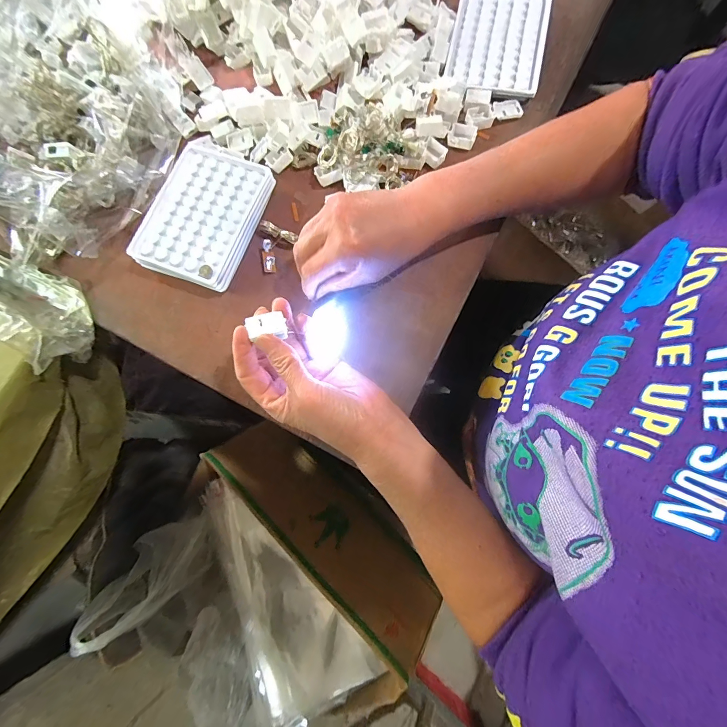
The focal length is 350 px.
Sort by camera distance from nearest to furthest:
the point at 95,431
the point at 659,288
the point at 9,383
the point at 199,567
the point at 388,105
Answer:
the point at 659,288, the point at 9,383, the point at 388,105, the point at 95,431, the point at 199,567

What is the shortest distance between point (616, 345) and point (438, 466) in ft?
0.486

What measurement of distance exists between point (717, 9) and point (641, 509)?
895 millimetres

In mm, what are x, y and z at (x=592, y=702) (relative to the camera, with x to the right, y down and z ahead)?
(109, 161, 167)

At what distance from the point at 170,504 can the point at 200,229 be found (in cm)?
58.6

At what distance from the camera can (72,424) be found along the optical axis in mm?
378

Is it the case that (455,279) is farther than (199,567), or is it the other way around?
(199,567)

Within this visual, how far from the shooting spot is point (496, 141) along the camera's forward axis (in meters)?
0.356

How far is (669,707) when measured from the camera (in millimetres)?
130

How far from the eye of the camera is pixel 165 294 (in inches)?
13.79

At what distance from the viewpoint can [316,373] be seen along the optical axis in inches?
11.52

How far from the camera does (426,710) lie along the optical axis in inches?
30.09

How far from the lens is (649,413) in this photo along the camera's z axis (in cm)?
18.1

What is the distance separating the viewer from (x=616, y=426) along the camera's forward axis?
0.182 meters

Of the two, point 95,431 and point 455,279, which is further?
point 95,431

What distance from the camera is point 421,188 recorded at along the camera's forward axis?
275 mm

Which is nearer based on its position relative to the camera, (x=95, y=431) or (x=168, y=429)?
(x=95, y=431)

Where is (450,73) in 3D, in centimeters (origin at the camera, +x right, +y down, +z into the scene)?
(9.1, -30.3, 36.8)

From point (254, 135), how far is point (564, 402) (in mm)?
388

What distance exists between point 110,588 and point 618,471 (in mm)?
585

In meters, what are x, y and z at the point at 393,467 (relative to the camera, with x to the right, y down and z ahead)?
(0.022, 0.076, 0.257)

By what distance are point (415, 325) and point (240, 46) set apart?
13.70 inches

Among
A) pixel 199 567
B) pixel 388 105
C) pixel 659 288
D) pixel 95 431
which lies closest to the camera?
pixel 659 288
